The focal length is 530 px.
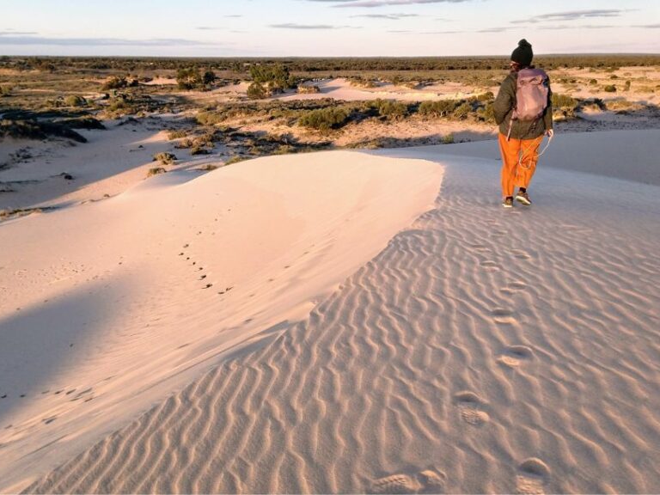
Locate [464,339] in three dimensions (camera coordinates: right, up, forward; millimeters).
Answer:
(921, -629, 3696)

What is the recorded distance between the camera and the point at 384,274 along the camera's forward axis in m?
5.03

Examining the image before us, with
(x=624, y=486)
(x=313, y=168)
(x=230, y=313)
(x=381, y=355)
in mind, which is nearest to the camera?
(x=624, y=486)

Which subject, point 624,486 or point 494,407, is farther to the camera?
point 494,407

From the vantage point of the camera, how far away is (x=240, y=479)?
8.31 feet

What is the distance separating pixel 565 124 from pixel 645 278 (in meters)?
22.8

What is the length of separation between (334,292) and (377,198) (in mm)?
4647

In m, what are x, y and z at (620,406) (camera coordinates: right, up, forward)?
(1.54, -0.85, 2.91)

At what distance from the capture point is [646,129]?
22.9m

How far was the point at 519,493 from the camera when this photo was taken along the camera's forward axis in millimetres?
2361

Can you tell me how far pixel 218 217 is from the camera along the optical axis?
1171 cm

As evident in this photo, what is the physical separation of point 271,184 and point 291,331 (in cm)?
977

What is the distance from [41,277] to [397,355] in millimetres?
8367

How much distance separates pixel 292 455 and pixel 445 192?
609 cm

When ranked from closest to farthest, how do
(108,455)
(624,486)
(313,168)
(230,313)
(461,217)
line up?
(624,486)
(108,455)
(230,313)
(461,217)
(313,168)

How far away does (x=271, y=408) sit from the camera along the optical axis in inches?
121

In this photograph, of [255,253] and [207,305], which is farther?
[255,253]

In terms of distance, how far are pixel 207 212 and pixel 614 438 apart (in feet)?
34.9

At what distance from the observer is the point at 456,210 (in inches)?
277

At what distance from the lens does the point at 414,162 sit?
11.7 meters

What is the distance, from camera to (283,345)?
384 centimetres

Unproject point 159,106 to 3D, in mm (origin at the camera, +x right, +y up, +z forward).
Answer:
(-13097, 10849, 40025)

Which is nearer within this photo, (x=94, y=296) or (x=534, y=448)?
(x=534, y=448)
